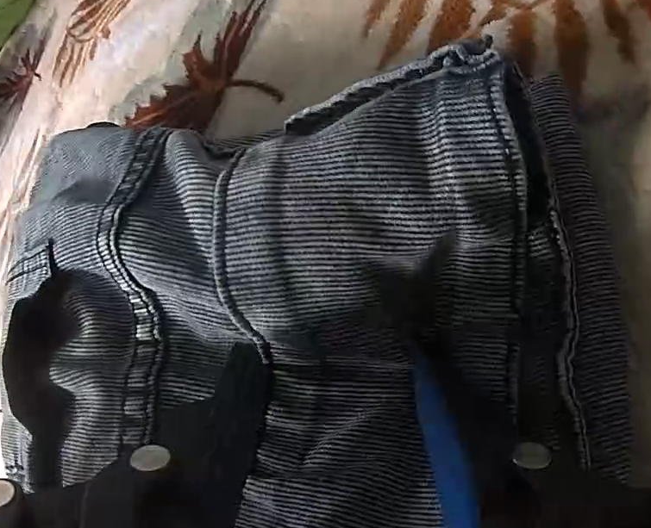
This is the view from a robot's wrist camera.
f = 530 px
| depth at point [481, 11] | 14.8 centimeters |
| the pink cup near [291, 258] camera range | Pink cup not found |
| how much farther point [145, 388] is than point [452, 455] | 6.1 centimeters |
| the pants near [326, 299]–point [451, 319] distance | 2.8 centimeters |
